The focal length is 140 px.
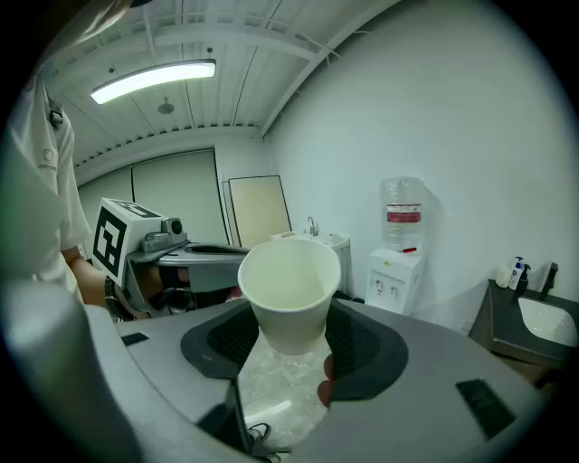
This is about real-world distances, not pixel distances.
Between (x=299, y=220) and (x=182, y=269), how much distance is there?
6.468 feet

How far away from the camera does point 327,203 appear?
1460mm

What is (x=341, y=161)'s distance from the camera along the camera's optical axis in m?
1.168

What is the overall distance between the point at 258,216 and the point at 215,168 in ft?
4.113

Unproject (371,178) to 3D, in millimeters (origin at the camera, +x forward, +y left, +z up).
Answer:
(956, -636, 413)

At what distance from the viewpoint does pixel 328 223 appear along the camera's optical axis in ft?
4.984

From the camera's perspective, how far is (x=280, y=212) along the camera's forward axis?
2349 millimetres

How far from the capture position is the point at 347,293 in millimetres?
1430

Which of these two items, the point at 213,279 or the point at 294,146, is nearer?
the point at 213,279

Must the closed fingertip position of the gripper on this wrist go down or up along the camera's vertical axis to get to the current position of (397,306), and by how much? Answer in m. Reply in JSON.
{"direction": "down", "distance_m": 0.416}

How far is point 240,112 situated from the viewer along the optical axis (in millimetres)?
1808

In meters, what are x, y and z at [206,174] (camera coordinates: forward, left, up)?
(2.243, 1.599, 1.072)

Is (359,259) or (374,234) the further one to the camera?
(359,259)

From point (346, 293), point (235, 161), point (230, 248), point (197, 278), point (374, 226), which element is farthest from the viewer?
point (235, 161)

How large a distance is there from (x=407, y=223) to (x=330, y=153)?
1.014m

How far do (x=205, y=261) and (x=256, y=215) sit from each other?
213.1 centimetres

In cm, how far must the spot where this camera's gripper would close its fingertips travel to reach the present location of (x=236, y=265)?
5.3

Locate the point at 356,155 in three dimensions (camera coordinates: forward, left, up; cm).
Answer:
(101.1, -55.7, 63.4)

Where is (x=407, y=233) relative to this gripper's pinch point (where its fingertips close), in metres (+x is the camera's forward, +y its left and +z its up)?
(0.516, -0.650, 0.035)

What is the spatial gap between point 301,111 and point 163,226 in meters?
2.032

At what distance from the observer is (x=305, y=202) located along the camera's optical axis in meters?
1.840

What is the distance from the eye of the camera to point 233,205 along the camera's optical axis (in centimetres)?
202.3

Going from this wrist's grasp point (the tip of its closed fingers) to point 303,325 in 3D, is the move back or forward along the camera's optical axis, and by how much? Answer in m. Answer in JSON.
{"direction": "back", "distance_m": 0.033}

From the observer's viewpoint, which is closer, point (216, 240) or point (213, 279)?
point (213, 279)

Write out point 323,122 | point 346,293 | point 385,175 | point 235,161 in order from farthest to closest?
point 235,161 > point 346,293 > point 323,122 > point 385,175

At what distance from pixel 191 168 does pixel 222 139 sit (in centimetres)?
79.8

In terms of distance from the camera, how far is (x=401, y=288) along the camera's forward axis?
63.1cm
